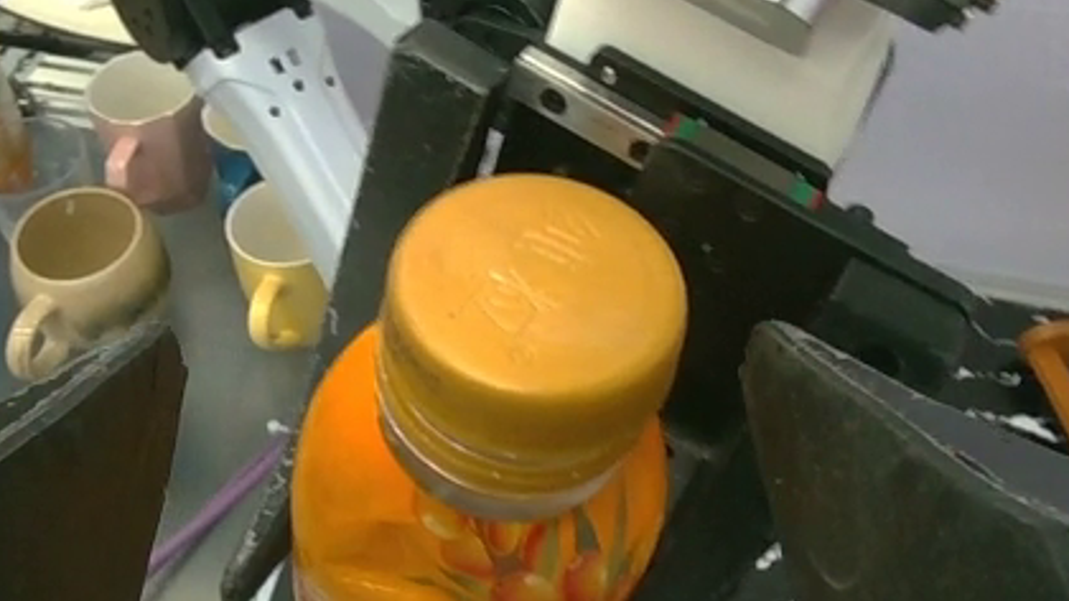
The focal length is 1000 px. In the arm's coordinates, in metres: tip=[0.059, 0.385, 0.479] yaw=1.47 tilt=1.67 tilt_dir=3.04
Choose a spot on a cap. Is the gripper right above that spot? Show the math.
Cap: at (538, 299)
Spot straight below the gripper: (453, 339)
Error right in the picture ≈ 0.009 m
Error up in the picture ≈ -0.013 m (measured parallel to the ground, though from here the point appears above the landing spot)
Picture right, in the arm's axes = (cos(yaw), sin(yaw)) = (cos(1.47), sin(1.47)) = (0.101, 0.995)
Picture up, in the arm's axes = (-sin(yaw), cos(yaw)) = (-0.995, 0.101)
Move = error right × picture right + error up × picture up = 0.009 × (0.101, 0.995) + (-0.013) × (-0.995, 0.101) = (0.014, 0.008) m
Target = tip + move = (0.059, 0.385) + (0.014, 0.008) = (0.073, 0.393) m
Distance to move = √(0.014² + 0.008²) = 0.016 m
Lined up (within 0.02 m)? 0.016 < 0.02, so yes
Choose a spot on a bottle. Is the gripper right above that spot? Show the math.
Bottle: at (482, 441)
Spot straight below the gripper: (453, 339)
Error right in the picture ≈ 0.004 m
Error up in the picture ≈ -0.026 m
Picture right, in the arm's axes = (cos(yaw), sin(yaw)) = (cos(1.47), sin(1.47)) = (0.101, 0.995)
Picture up, in the arm's axes = (-sin(yaw), cos(yaw)) = (-0.995, 0.101)
Move = error right × picture right + error up × picture up = 0.004 × (0.101, 0.995) + (-0.026) × (-0.995, 0.101) = (0.026, 0.001) m
Target = tip + move = (0.059, 0.385) + (0.026, 0.001) = (0.085, 0.386) m
Distance to move = √(0.026² + 0.001²) = 0.026 m
Lined up (within 0.02 m)? 0.026 ≥ 0.02, so no
